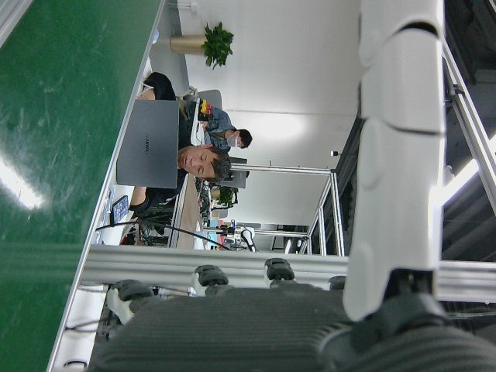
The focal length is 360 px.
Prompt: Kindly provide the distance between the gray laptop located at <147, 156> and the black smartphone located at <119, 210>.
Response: The distance separating the gray laptop located at <147, 156> and the black smartphone located at <119, 210> is roughly 9.3 inches.

